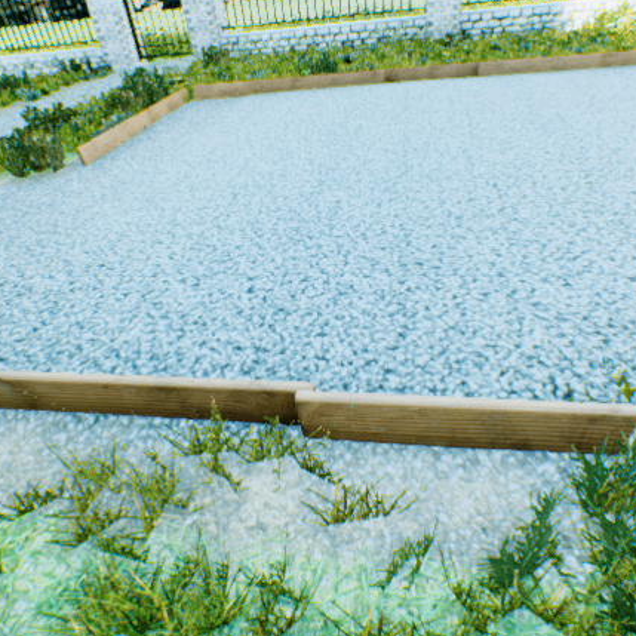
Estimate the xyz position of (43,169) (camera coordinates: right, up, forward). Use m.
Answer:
(-3.20, 1.74, 5.42)

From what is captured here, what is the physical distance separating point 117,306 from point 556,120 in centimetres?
433

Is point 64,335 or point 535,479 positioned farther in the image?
point 64,335

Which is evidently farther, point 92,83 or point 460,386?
point 92,83

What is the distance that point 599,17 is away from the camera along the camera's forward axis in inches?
317

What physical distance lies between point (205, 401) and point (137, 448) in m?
0.37

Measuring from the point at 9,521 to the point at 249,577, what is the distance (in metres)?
1.00

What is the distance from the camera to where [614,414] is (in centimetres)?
162

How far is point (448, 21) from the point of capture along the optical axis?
32.7ft

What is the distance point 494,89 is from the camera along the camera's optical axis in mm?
5710

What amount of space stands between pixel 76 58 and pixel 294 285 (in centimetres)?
1280

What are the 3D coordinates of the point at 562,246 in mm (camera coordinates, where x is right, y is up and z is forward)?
(1396, 414, 2670)

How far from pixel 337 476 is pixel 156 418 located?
0.84 m

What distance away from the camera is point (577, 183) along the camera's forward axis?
331cm

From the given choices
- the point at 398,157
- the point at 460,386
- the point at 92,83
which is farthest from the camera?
the point at 92,83

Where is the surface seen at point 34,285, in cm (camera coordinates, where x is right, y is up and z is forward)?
(-178, 22, 299)

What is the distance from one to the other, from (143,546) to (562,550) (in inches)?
55.5

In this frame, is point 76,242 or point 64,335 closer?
point 64,335

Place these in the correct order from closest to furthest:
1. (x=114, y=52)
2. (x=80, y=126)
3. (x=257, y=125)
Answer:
(x=257, y=125) < (x=80, y=126) < (x=114, y=52)

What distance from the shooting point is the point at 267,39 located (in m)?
9.88

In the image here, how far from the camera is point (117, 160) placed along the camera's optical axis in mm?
5246

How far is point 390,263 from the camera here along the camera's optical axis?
2725 millimetres

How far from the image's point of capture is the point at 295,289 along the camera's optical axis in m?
2.62
